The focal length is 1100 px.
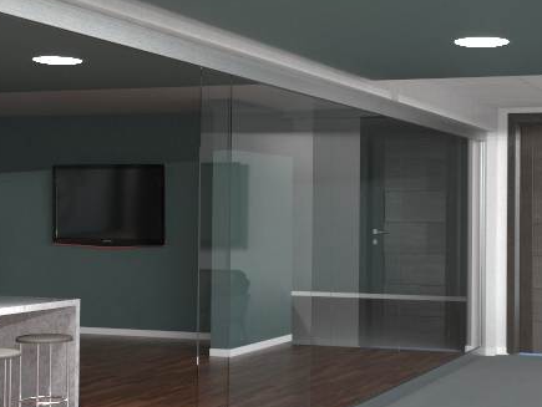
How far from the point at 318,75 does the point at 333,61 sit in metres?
0.15

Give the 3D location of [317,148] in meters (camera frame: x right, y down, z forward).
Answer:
(0.25, -0.30, 6.07)

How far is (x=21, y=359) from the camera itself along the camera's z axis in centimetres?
663

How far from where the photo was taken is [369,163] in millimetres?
6847

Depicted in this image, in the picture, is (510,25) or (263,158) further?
(263,158)

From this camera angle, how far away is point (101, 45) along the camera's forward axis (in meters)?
5.33

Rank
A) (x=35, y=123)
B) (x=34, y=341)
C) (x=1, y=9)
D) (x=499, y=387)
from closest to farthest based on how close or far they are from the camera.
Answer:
(x=1, y=9), (x=34, y=341), (x=499, y=387), (x=35, y=123)

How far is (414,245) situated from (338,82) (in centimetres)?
198

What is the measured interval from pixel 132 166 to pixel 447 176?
12.4 ft

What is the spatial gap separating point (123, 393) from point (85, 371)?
3.81 feet

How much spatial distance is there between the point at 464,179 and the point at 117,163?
3910 mm

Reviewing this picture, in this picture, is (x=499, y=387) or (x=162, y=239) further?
(x=162, y=239)

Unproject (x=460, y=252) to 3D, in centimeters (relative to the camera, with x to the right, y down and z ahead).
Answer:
(154, 40, 888)

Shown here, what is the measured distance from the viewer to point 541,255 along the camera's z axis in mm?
9588

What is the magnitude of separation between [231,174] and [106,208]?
6.32 meters

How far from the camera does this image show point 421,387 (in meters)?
7.84

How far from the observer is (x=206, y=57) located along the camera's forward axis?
15.9ft

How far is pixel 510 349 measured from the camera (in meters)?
9.63

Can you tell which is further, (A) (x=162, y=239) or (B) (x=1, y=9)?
(A) (x=162, y=239)

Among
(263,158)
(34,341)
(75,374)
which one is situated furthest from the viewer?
(75,374)

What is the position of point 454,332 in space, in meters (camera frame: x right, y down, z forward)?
(1.46, 1.03, 8.71)

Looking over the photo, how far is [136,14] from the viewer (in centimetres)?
419

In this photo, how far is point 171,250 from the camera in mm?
11064
